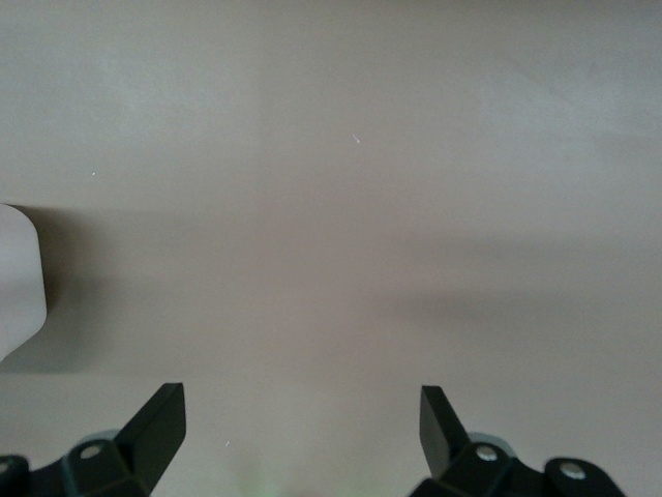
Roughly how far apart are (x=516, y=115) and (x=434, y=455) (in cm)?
51.4

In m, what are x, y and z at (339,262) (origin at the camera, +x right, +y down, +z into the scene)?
(0.009, 0.018, 0.572)

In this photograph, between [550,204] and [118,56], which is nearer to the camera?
[118,56]

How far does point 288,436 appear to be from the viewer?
0.636m

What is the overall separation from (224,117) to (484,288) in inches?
17.08

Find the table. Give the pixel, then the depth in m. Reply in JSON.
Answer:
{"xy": [303, 425], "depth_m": 0.632}

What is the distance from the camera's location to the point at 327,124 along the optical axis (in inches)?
20.83

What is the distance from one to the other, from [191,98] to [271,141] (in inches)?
4.55

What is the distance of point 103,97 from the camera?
518 mm

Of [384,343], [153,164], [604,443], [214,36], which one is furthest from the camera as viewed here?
[604,443]

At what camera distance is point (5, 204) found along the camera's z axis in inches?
21.54

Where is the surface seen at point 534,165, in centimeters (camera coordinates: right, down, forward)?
(27.4, -11.6, 54.4)

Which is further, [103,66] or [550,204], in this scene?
[550,204]

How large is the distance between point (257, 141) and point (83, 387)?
46.5 cm

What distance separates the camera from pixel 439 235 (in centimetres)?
56.5

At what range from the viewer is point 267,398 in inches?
24.42

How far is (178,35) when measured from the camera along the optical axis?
1.649 feet

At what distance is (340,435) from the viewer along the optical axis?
637mm
